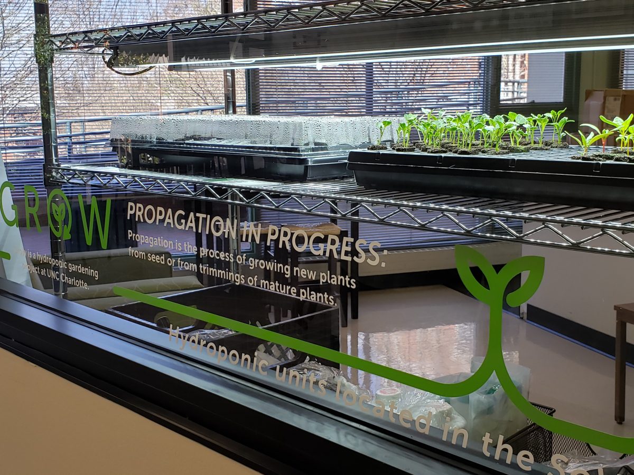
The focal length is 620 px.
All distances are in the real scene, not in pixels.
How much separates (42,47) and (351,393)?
1.25 meters

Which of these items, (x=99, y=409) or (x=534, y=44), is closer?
(x=534, y=44)

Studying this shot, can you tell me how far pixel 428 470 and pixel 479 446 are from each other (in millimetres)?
84

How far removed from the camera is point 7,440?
1639mm

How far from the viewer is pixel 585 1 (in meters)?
0.77

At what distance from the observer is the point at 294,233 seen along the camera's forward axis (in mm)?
1111

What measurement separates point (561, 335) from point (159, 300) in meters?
0.86

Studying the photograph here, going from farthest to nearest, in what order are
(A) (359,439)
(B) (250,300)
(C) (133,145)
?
(C) (133,145)
(B) (250,300)
(A) (359,439)

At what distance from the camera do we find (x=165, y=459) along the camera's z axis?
124 centimetres

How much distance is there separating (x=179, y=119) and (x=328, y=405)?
0.71 meters

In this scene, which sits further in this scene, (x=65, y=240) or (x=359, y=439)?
(x=65, y=240)

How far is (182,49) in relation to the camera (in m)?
1.33

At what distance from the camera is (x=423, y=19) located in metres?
0.93

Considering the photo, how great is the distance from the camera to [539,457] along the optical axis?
78 cm

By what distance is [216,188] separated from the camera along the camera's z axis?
1.25 m

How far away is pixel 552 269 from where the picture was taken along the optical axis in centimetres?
77

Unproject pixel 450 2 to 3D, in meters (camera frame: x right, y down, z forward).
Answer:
(0.19, -0.33, 0.88)

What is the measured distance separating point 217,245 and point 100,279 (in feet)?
1.45

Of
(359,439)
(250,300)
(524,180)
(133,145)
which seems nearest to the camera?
(524,180)

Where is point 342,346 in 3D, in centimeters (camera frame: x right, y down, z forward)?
(4, 18, 102)

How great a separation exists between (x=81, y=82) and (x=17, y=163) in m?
0.34

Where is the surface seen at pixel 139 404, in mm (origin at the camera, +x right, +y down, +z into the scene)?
(-366, 343, 1278)

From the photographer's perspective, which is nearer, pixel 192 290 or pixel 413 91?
pixel 413 91
